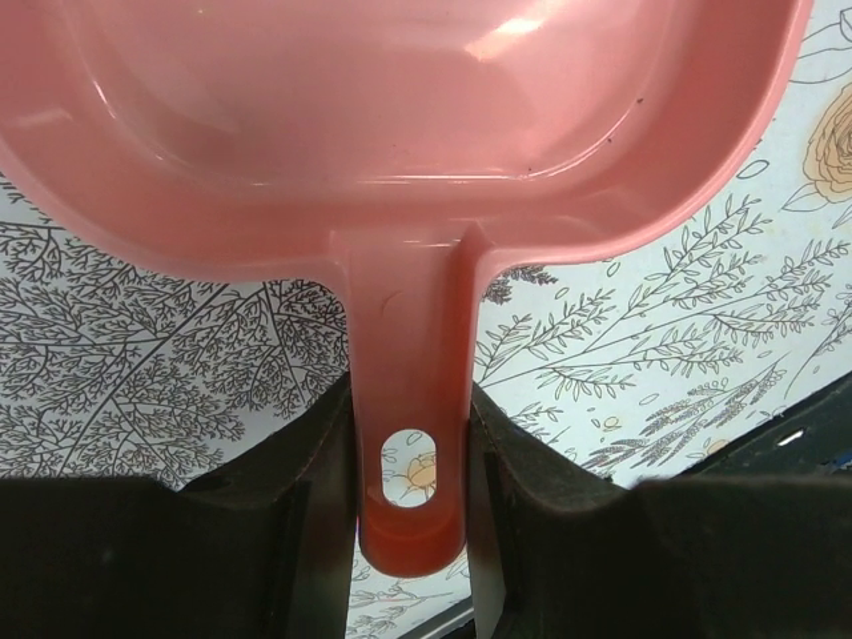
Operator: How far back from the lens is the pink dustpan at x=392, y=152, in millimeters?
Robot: 115mm
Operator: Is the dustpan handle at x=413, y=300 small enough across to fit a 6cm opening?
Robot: Yes
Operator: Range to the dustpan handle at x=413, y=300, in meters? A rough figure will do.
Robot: 0.11m
